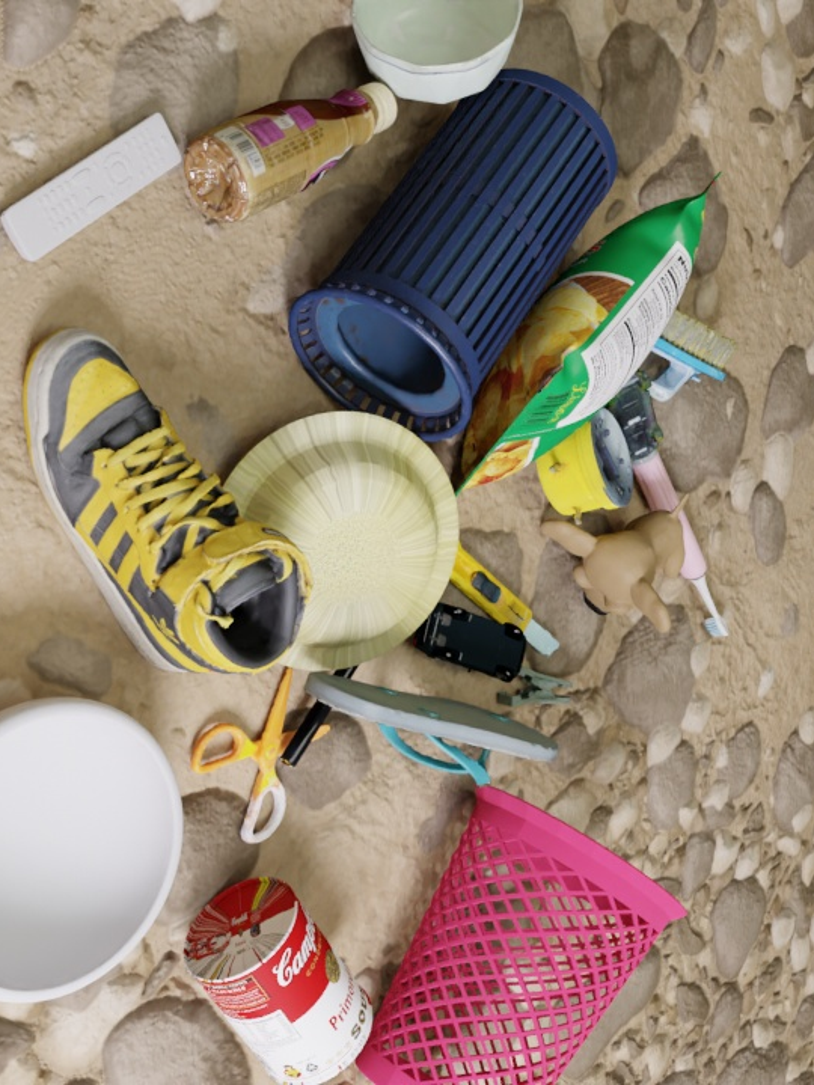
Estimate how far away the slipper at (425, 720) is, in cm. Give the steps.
Opposite edges: (309, 675), (552, 759)
Physical size parallel to the image plane: about 18.6 cm
Size in pixels = sqrt((552 - 309)^2 + (759 - 675)^2) = 257 px
Focal length: about 1380 px
Distance from the camera = focal length * physical size / size in pixels = 1380 * 18.6 / 257 = 99.9 cm
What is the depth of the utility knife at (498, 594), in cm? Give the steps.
Opposite edges: (454, 562), (554, 651)
Physical size parallel to the image plane: about 10.7 cm
Size in pixels = sqrt((554 - 454)^2 + (651 - 562)^2) = 134 px
Distance from the camera = focal length * physical size / size in pixels = 1380 * 10.7 / 134 = 110.2 cm
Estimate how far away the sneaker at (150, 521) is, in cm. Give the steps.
Opposite edges: (24, 373), (285, 656)
Physical size parallel to the image plane: about 23.2 cm
Size in pixels = sqrt((285 - 24)^2 + (656 - 373)^2) = 385 px
Distance from the camera = focal length * physical size / size in pixels = 1380 * 23.2 / 385 = 83.2 cm
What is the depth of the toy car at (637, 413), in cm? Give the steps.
Opposite edges: (622, 387), (655, 453)
Physical size parallel to the image plane: about 6.2 cm
Size in pixels = sqrt((655 - 622)^2 + (453 - 387)^2) = 74 px
Distance from the camera = focal length * physical size / size in pixels = 1380 * 6.2 / 74 = 115.6 cm
